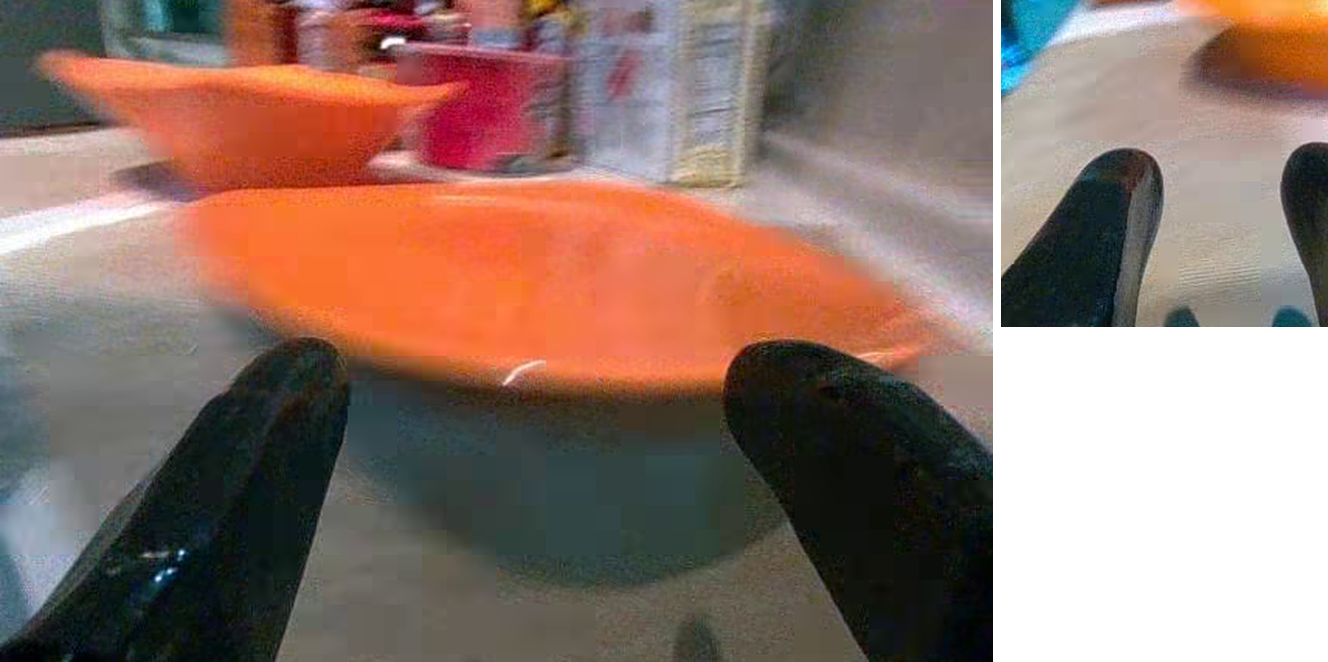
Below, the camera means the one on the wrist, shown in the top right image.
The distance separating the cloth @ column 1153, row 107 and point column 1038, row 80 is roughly 10.7 cm.
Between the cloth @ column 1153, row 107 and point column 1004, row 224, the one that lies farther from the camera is the cloth @ column 1153, row 107.
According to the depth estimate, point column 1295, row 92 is 27.9 cm from the camera.
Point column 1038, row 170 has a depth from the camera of 23.8 cm.
